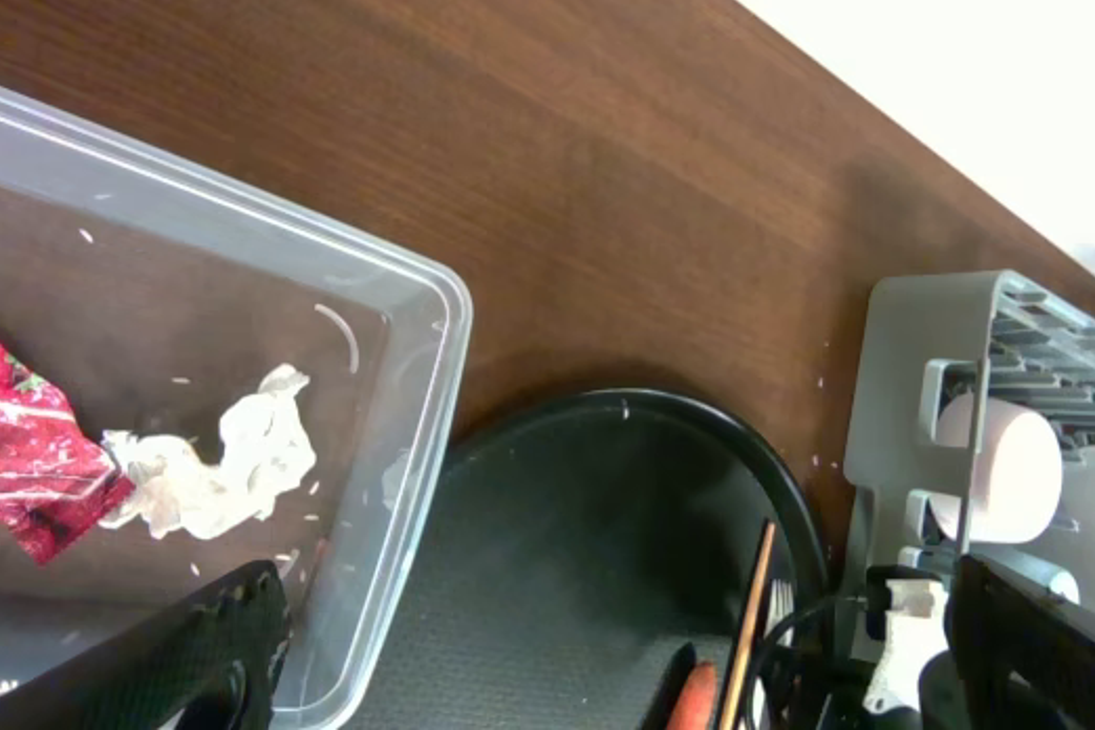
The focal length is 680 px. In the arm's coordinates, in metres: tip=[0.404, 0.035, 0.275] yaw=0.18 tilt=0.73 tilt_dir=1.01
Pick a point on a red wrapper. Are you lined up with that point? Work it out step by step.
Red wrapper: pixel (36, 477)
Spot straight below the gripper: (326, 446)
Error right in the picture ≈ -0.110 m
Error up in the picture ≈ -0.007 m
Picture right, in the arm's axes = (cos(yaw), sin(yaw)) = (cos(0.18), sin(0.18)) = (0.984, 0.179)
Picture up, in the arm's axes = (-sin(yaw), cos(yaw)) = (-0.179, 0.984)
Move = error right · picture right + error up · picture up = -0.110 · (0.984, 0.179) + (-0.007) · (-0.179, 0.984) = (-0.107, -0.027) m
Goal = tip + move = (0.404, 0.035) + (-0.107, -0.027) = (0.297, 0.008) m
Distance to move = √((-0.107)² + (-0.027)²) = 0.110 m
Lined up (within 0.02 m)? 0.110 ≥ 0.02, so no
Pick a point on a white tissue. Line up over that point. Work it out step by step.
White tissue: pixel (194, 496)
Spot straight below the gripper: (326, 446)
Error right in the picture ≈ -0.056 m
Error up in the picture ≈ -0.018 m
Picture right, in the arm's axes = (cos(yaw), sin(yaw)) = (cos(0.18), sin(0.18)) = (0.984, 0.179)
Picture up, in the arm's axes = (-sin(yaw), cos(yaw)) = (-0.179, 0.984)
Move = error right · picture right + error up · picture up = -0.056 · (0.984, 0.179) + (-0.018) · (-0.179, 0.984) = (-0.052, -0.028) m
Goal = tip + move = (0.404, 0.035) + (-0.052, -0.028) = (0.352, 0.007) m
Distance to move = √((-0.052)² + (-0.028)²) = 0.059 m
Lined up before the move (within 0.02 m)? 0.059 ≥ 0.02, so no
